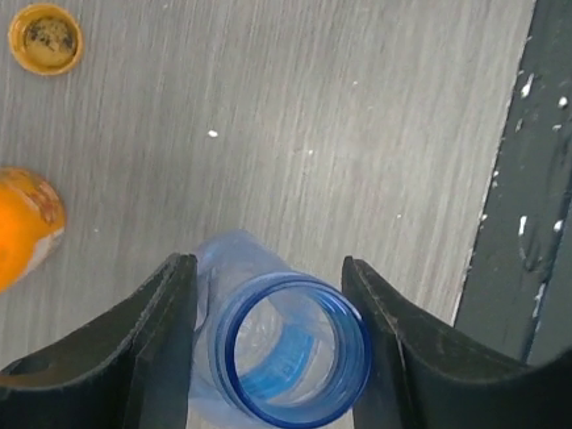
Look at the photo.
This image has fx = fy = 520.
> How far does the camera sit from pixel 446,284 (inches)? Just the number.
14.3
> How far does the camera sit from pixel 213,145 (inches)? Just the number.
12.9
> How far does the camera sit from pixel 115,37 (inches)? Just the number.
12.1
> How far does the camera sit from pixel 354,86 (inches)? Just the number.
13.0
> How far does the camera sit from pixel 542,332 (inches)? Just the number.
14.7
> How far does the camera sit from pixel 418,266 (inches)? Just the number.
14.1
